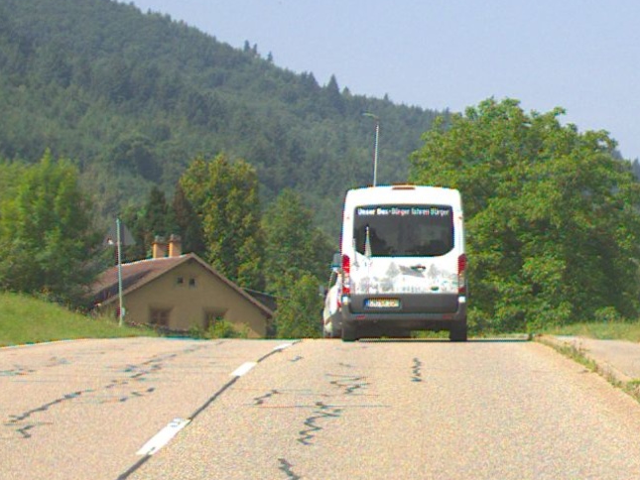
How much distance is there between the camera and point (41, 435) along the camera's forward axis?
76.0ft

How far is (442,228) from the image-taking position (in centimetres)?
5286

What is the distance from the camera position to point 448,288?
52688 mm

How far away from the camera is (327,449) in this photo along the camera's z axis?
74.0ft

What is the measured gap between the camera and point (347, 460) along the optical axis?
2149 centimetres

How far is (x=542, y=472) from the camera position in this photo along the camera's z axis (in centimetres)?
2067

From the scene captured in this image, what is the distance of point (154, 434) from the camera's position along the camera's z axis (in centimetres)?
2345

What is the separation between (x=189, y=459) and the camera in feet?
70.2

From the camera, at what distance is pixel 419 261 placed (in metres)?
52.8

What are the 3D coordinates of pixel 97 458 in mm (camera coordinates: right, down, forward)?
(-1385, 1357, 21263)
